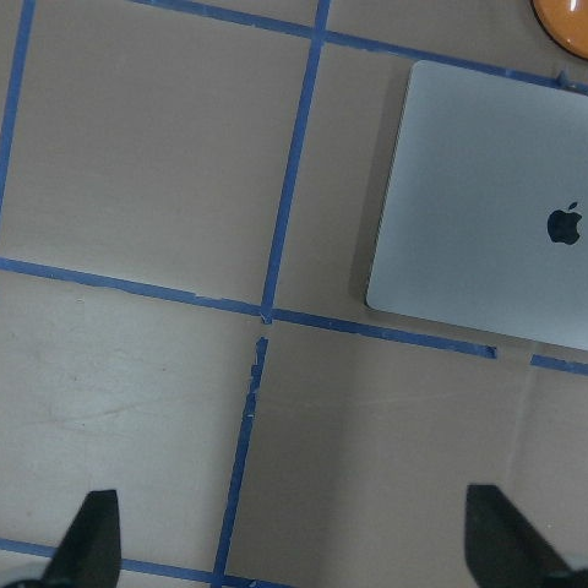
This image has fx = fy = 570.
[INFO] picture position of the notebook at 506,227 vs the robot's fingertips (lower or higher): Higher.
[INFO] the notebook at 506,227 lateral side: Right.
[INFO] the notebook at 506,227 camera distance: 48.7 centimetres.
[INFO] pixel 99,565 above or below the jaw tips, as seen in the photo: Below.
